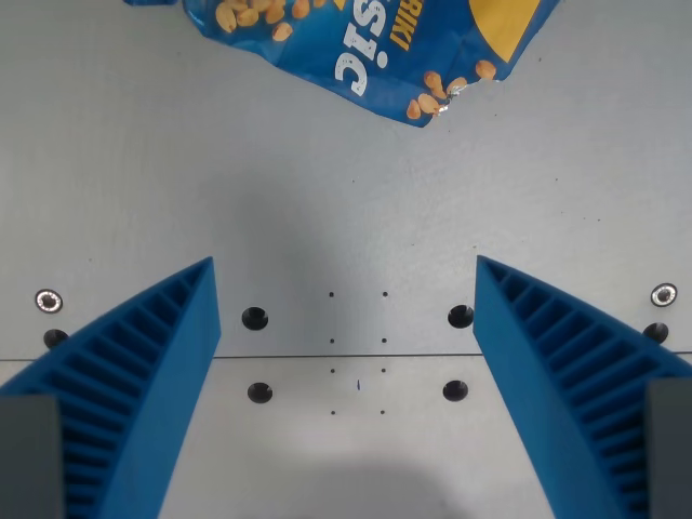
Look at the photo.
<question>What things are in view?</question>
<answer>A blue snack bag with pictures of nuts lies on a grey metal surface with holes and bolts, with two blue gripper fingers in front.</answer>
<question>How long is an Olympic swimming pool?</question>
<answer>An Olympic swimming pool is 50 metres long.</answer>
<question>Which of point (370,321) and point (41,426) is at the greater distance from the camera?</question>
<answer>Point (370,321)</answer>
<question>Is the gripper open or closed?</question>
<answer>The gripper is open.</answer>
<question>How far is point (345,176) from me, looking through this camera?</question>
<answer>404 millimetres</answer>
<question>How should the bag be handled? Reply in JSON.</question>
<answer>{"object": "blue snack bag", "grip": "gentle pinch", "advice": "Grip lightly and lift slowly to avoid tearing the bag or crushing its contents."}</answer>
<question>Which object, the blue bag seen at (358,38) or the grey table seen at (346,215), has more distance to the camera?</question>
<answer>The grey table</answer>
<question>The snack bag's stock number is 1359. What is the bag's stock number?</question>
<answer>The bag's stock number is 1359.</answer>
